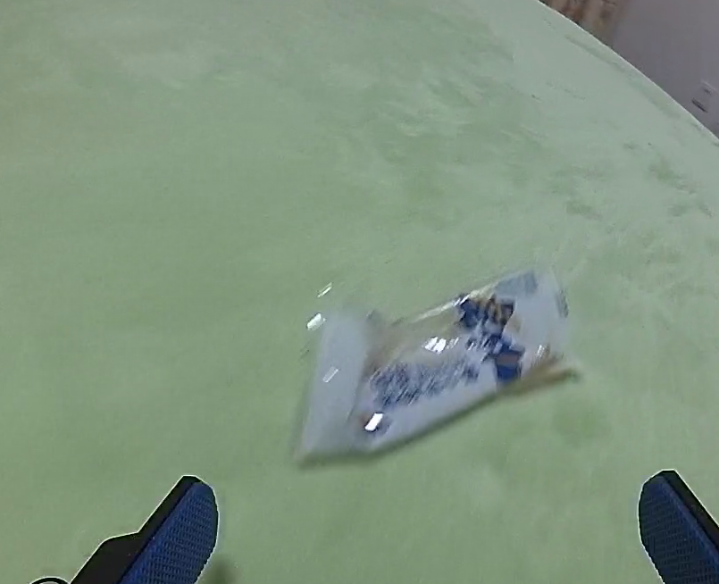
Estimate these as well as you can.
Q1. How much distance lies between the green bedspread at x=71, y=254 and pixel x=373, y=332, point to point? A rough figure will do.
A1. I'd say 13 cm.

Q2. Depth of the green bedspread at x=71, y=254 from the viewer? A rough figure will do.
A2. 21 cm.

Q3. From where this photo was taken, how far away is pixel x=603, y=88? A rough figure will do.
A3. 50 cm or so.

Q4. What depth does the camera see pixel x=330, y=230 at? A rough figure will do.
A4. Looks like 25 cm.

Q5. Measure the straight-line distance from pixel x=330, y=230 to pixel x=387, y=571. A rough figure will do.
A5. It comes to 15 cm.

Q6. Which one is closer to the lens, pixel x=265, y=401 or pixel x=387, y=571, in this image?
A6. Pixel x=387, y=571 is in front.

